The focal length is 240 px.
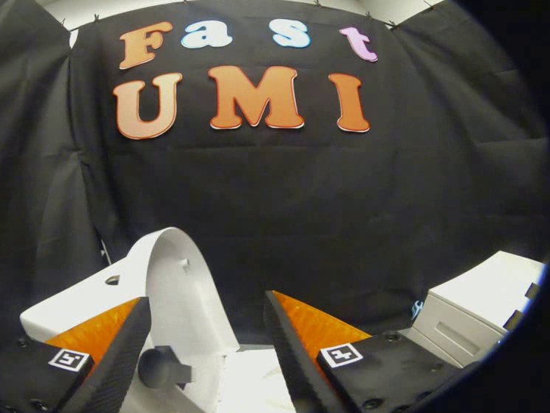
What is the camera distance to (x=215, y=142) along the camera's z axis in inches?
35.57

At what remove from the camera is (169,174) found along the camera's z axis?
2.971 feet

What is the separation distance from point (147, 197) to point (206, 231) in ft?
1.01

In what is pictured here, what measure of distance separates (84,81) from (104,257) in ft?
3.48

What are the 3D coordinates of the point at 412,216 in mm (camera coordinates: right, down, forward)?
(704, 57, 1068)

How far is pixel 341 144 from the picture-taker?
993 millimetres

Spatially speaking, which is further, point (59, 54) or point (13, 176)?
point (59, 54)

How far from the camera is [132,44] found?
80.7 cm

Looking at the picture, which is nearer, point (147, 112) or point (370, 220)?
point (147, 112)

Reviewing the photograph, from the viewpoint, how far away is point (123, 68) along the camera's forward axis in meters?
0.81

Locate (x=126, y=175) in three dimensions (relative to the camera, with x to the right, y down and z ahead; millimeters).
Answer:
(-634, -159, 891)

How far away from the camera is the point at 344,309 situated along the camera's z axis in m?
1.10

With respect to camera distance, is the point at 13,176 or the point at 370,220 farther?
the point at 370,220

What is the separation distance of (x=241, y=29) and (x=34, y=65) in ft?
3.50

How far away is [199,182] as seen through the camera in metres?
0.93

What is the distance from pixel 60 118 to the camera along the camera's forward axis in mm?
700

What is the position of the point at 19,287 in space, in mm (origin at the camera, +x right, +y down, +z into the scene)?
(-932, 387, 465)

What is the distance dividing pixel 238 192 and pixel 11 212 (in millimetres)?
936

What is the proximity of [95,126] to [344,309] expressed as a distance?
160.2 centimetres

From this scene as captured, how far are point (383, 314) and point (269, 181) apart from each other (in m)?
1.04

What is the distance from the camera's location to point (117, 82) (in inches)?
32.15
